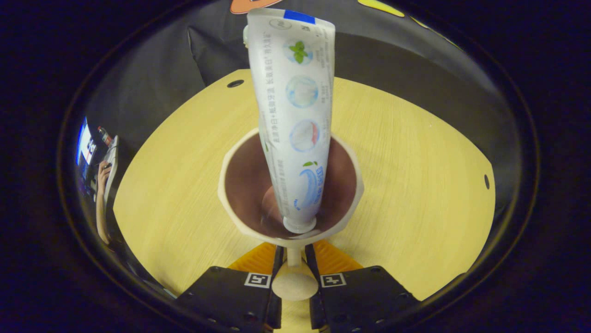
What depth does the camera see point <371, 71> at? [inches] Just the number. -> 9.8
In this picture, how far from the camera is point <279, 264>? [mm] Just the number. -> 80
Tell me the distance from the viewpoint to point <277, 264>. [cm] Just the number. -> 7.9
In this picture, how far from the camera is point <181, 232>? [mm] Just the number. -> 177
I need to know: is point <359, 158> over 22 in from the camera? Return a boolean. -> false
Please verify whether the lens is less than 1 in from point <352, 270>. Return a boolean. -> false
